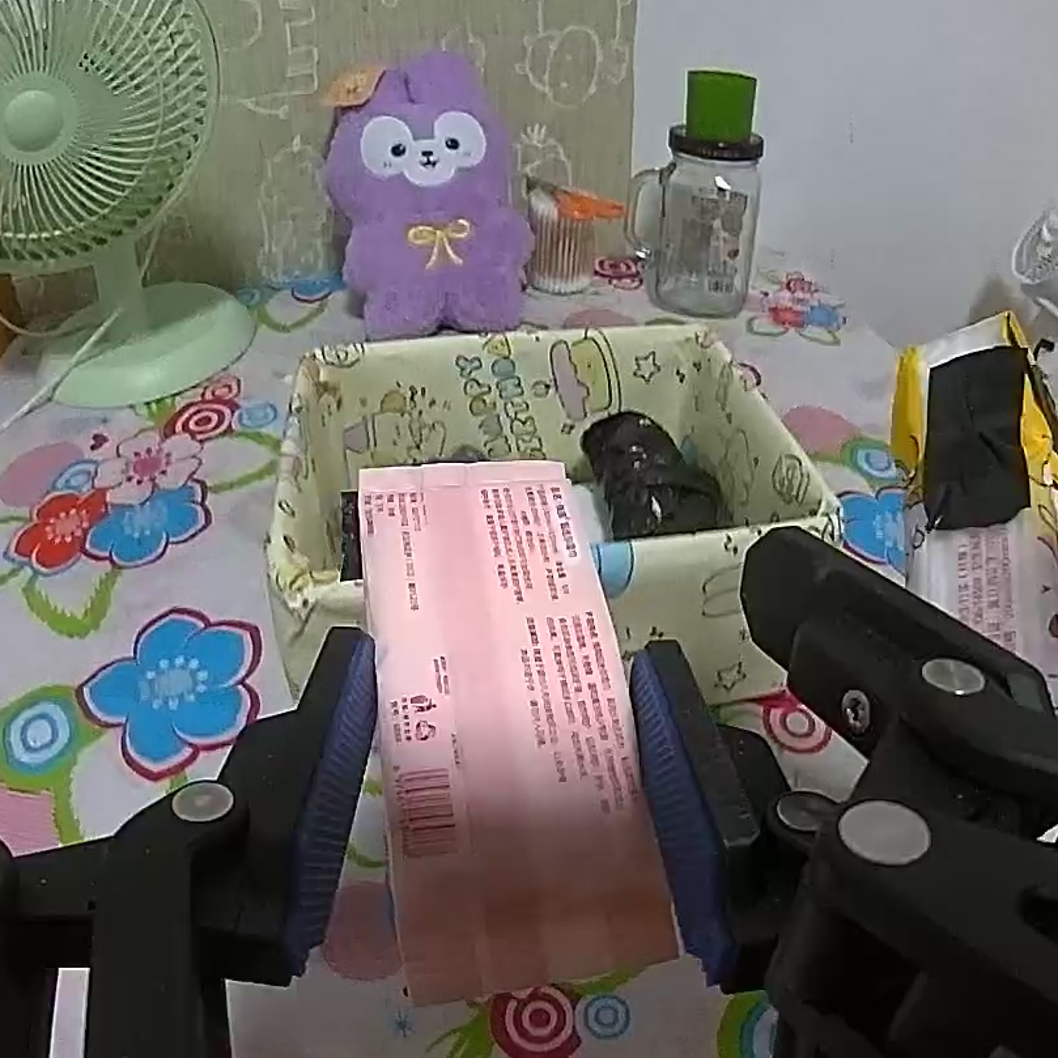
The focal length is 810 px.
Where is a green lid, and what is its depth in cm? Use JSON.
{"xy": [722, 107], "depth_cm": 52.8}
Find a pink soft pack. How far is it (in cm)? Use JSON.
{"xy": [509, 710], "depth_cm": 11.6}
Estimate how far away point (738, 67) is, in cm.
63.7
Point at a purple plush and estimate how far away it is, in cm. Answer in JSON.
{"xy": [430, 194], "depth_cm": 54.7}
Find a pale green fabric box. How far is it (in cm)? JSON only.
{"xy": [699, 580], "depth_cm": 25.8}
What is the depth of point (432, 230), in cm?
54.8
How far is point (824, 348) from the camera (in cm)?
57.3
